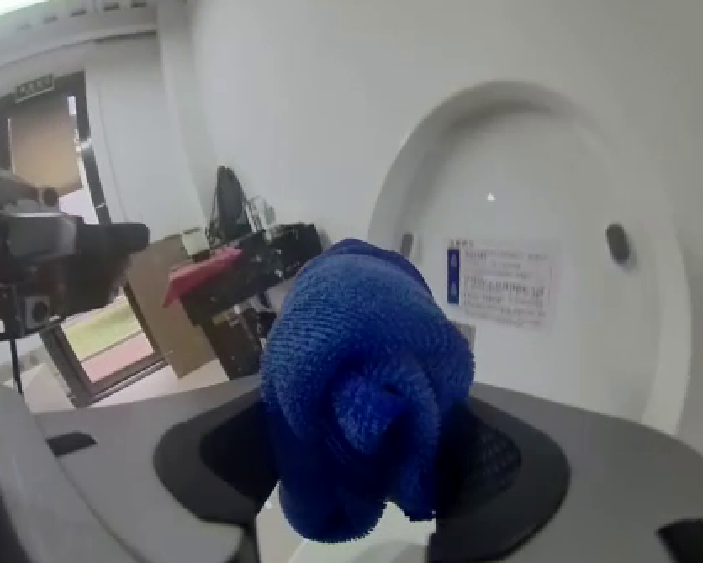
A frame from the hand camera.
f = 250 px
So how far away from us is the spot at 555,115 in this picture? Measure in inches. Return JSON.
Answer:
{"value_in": 7}
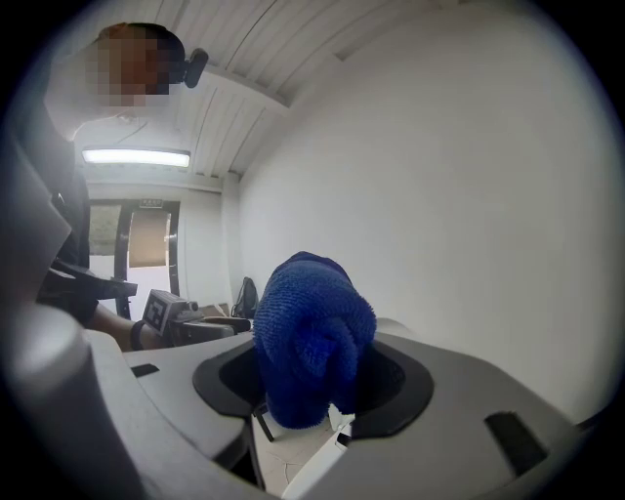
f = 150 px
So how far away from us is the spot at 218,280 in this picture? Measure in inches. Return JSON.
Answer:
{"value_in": 68}
